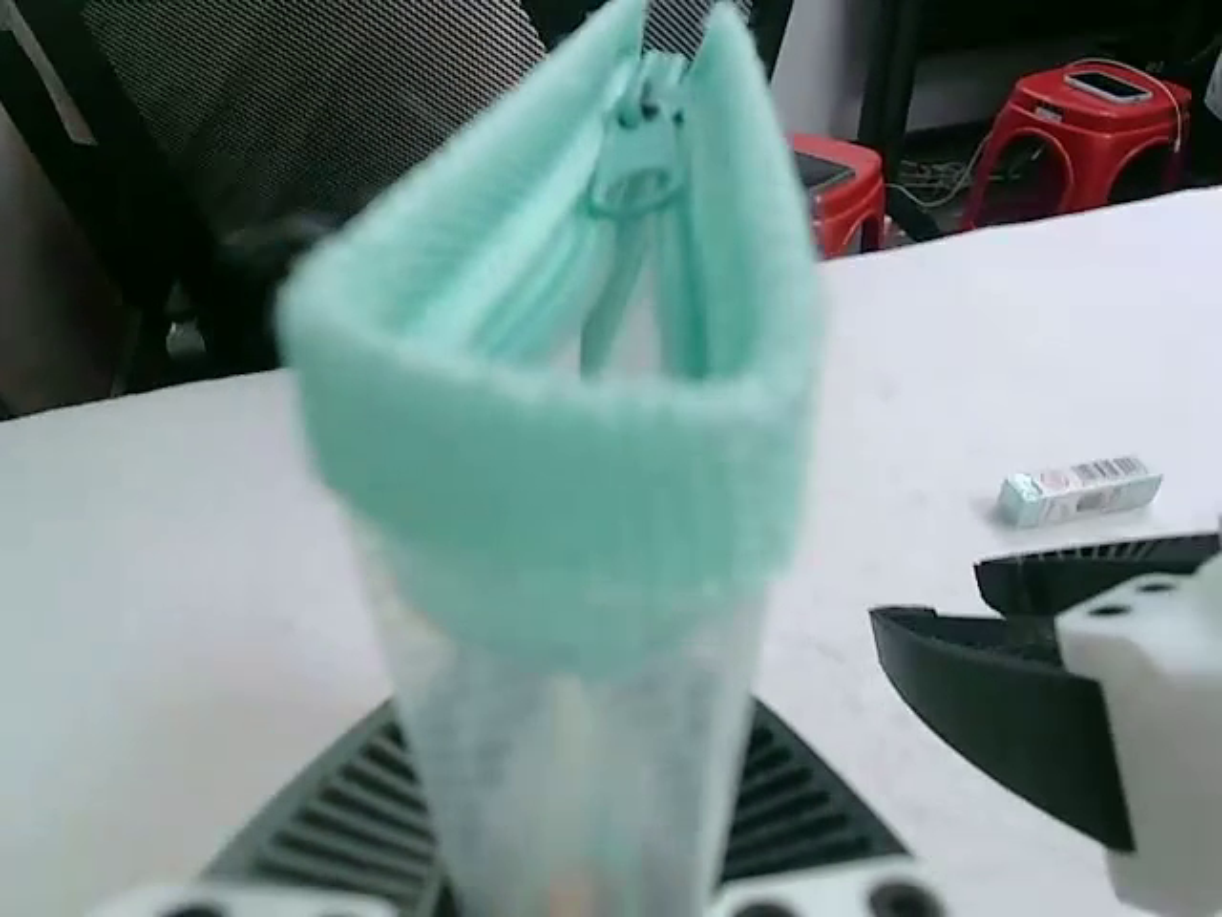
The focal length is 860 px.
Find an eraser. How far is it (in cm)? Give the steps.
Location: (1079, 488)
Edge pixels: (1073, 465), (1082, 516)
Size in the image = √((1082 − 1073)² + (516 − 465)²) = 52 px
True size ≈ 2.0 cm
Depth = focal length × true size ÷ size in the image = 860 × 2.0 ÷ 52 = 33.1 cm
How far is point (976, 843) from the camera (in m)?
0.245
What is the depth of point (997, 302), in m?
0.467
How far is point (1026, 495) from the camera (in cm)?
33.0
